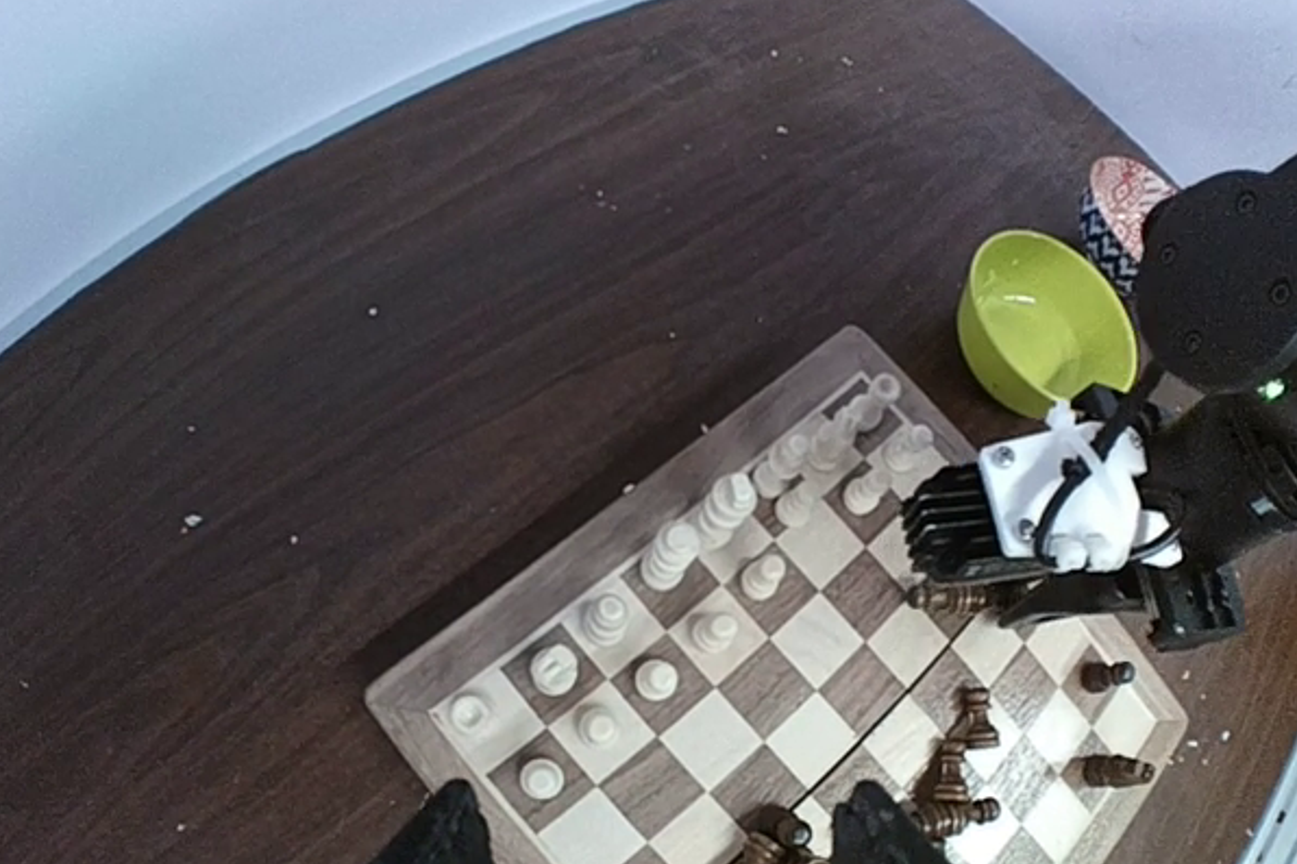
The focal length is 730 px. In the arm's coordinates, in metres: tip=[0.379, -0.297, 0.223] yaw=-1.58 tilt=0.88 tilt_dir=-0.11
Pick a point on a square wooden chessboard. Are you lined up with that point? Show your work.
Square wooden chessboard: at (832, 690)
Spot straight below the gripper: (600, 785)
Offset right in the image ≈ 0.095 m
Offset up in the image ≈ 0.038 m
Image right, in the arm's axes = (cos(yaw), sin(yaw)) = (cos(-1.58), sin(-1.58)) = (-0.009, -1.000)
Image up, in the arm's axes = (-sin(yaw), cos(yaw)) = (1.000, -0.009)
Move = offset right × image right + offset up × image up = 0.095 × (-0.009, -1.000) + 0.038 × (1.000, -0.009) = (0.037, -0.095) m
Target = tip + move = (0.379, -0.297) + (0.037, -0.095) = (0.416, -0.392) m
Length of the move = √(0.037² + (-0.095)²) = 0.102 m
Lined up (within 0.02 m)? 0.102 ≥ 0.02, so no
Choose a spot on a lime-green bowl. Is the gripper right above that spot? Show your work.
Lime-green bowl: at (1043, 321)
Spot straight below the gripper: (600, 785)
Offset right in the image ≈ 0.255 m
Offset up in the image ≈ 0.245 m
Image right, in the arm's axes = (cos(yaw), sin(yaw)) = (cos(-1.58), sin(-1.58)) = (-0.009, -1.000)
Image up, in the arm's axes = (-sin(yaw), cos(yaw)) = (1.000, -0.009)
Move = offset right × image right + offset up × image up = 0.255 × (-0.009, -1.000) + 0.245 × (1.000, -0.009) = (0.243, -0.257) m
Target = tip + move = (0.379, -0.297) + (0.243, -0.257) = (0.622, -0.554) m
Length of the move = √(0.243² + (-0.257)²) = 0.354 m
Lined up (within 0.02 m)? 0.354 ≥ 0.02, so no
